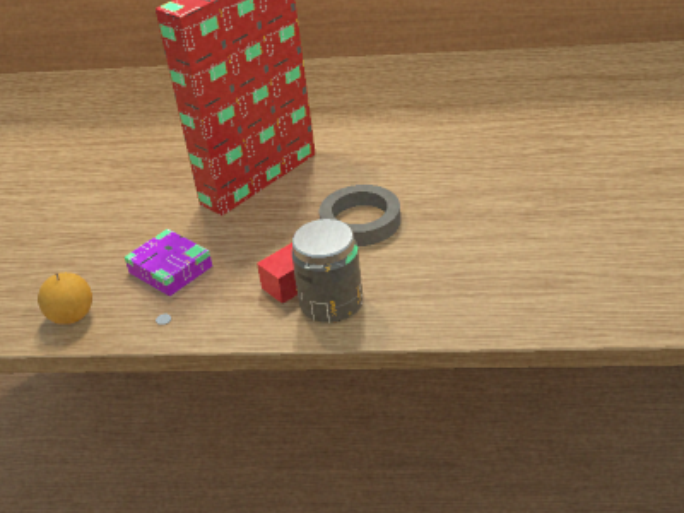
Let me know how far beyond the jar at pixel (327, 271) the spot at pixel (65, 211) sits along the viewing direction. 30 centimeters
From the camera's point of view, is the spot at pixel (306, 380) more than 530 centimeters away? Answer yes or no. No
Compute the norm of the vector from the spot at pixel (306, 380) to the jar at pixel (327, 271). 106 centimeters
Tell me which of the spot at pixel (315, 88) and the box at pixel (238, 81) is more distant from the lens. The spot at pixel (315, 88)
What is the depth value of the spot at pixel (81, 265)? 137 centimeters
